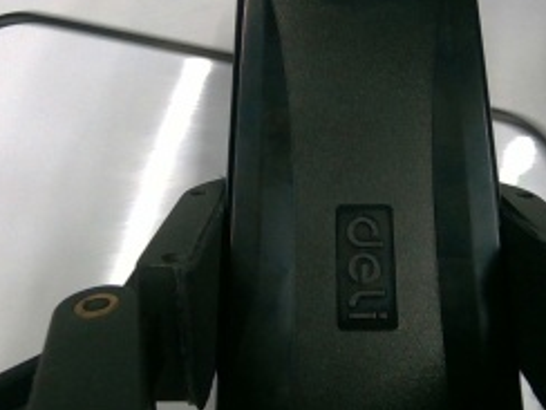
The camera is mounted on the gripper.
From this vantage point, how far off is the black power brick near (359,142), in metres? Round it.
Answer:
around 0.08 m
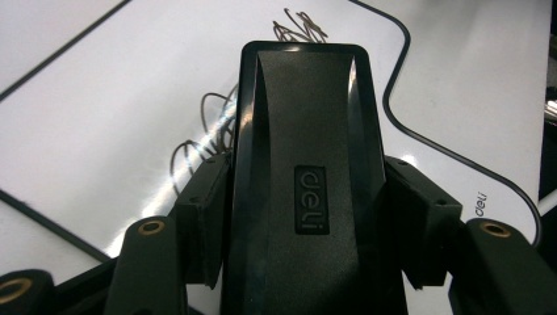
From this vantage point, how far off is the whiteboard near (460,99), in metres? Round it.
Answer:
around 0.17 m
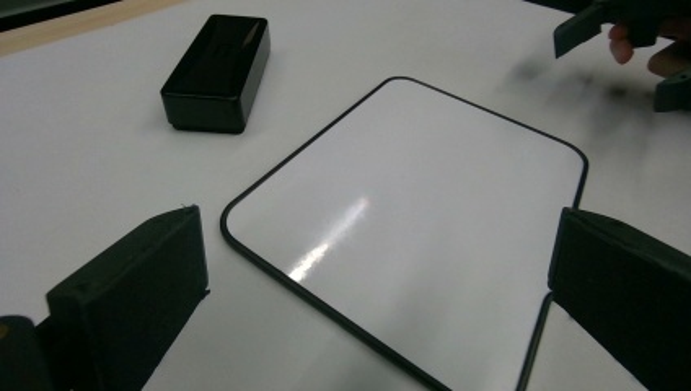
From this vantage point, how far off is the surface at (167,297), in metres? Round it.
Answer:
around 0.07 m
